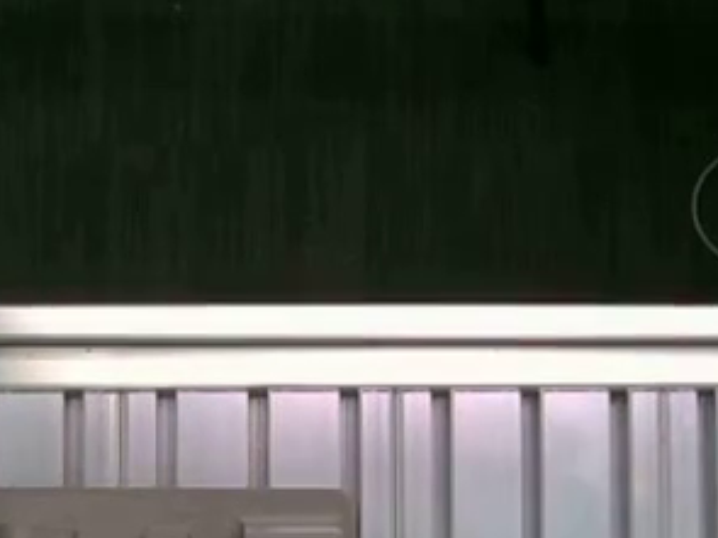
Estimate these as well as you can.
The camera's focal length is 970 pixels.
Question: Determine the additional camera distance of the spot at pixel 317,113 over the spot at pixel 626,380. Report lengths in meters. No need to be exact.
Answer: 0.9

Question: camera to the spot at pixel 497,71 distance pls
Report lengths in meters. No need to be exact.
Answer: 1.3

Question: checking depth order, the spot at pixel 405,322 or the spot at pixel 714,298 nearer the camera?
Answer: spot at pixel 405,322

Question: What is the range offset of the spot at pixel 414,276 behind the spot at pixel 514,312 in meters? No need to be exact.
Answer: 0.8

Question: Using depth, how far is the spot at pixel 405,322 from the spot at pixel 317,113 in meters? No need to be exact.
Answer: 0.9

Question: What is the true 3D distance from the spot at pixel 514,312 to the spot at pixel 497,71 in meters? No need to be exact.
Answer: 0.9

